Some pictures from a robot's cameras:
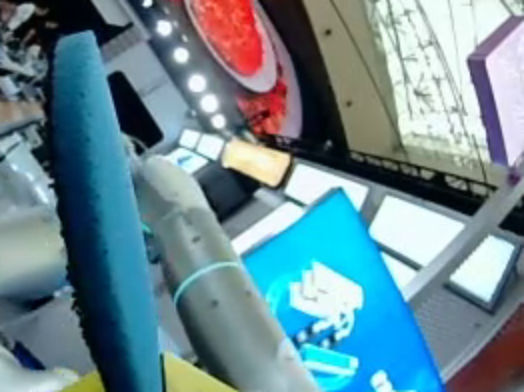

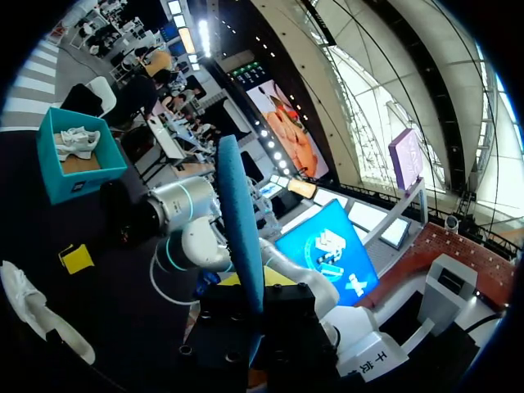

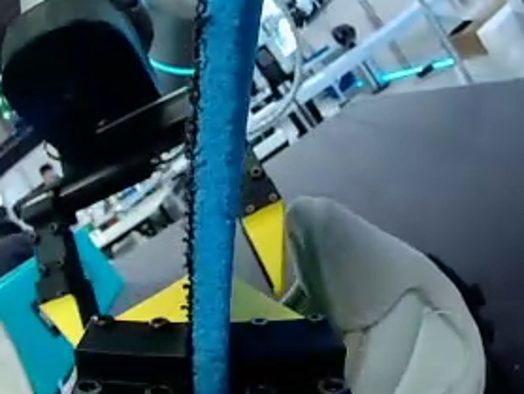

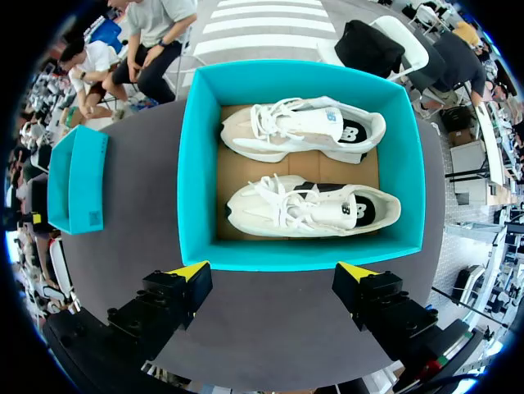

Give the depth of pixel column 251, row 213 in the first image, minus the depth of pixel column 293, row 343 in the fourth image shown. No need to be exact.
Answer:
5.6 m
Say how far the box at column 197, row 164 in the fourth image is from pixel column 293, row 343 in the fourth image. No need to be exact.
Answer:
~0.5 m
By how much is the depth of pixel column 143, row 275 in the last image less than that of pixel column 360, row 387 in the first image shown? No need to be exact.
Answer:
1.2 m
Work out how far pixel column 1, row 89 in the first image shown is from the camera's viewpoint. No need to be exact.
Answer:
~2.9 m
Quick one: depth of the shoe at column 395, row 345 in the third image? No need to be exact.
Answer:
~0.1 m
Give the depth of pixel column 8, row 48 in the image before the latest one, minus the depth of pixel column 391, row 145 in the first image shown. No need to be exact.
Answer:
-6.5 m
